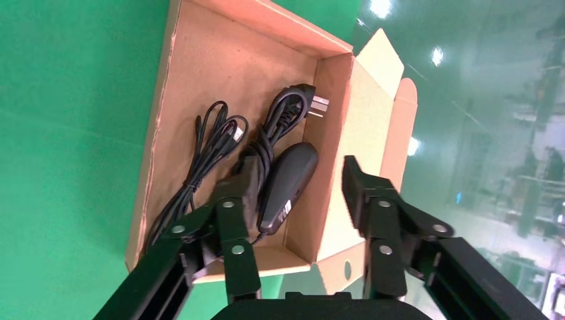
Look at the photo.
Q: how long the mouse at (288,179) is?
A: 96 millimeters
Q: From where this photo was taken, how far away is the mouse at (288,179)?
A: 277 millimeters
